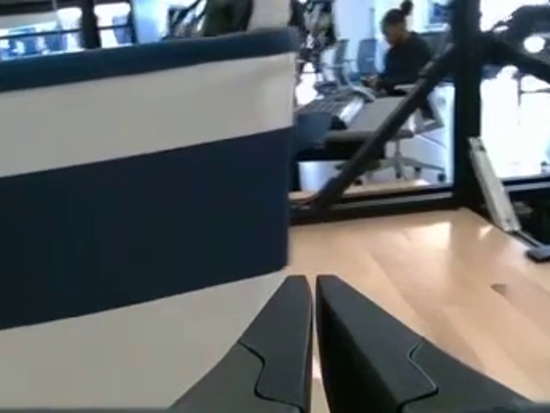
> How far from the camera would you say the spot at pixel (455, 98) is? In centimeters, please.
Roughly 74.5 cm
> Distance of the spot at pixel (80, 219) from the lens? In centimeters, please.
Roughly 18.3 cm
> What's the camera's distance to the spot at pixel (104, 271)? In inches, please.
Roughly 7.5 in
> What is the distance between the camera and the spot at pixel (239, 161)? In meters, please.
Roughly 0.195 m
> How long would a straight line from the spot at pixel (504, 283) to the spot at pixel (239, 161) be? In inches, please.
Roughly 17.7 in
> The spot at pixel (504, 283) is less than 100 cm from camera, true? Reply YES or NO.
YES
